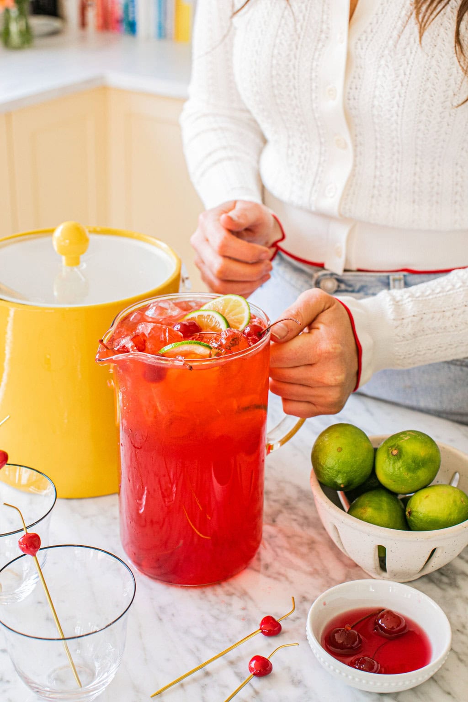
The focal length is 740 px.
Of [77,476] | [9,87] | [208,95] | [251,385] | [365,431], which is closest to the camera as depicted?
[251,385]

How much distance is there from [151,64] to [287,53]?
1.50 metres

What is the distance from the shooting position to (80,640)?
537 millimetres

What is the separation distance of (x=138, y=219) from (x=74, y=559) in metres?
1.99

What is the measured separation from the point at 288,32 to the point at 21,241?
0.47 metres

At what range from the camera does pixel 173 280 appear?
0.80 meters

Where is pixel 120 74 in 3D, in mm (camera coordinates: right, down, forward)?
(-346, -844, 2262)

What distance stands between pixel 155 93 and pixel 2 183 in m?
0.54

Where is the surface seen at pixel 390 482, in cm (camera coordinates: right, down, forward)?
(15, 12, 69)

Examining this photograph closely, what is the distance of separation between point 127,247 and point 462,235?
488 millimetres

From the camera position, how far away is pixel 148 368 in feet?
1.99

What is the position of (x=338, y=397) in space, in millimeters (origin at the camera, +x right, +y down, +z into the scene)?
(113, 50, 796)

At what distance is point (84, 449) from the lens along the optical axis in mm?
770

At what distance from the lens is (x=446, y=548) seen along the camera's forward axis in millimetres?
656

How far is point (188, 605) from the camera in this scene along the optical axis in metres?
0.67

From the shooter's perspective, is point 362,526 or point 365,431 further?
point 365,431

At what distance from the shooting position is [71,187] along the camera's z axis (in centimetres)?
237

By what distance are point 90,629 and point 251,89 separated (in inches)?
31.1

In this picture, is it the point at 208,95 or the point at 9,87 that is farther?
the point at 9,87

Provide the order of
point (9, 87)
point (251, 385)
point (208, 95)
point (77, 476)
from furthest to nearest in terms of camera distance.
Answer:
1. point (9, 87)
2. point (208, 95)
3. point (77, 476)
4. point (251, 385)

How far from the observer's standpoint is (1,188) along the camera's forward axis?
208 cm

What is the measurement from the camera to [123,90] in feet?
7.55
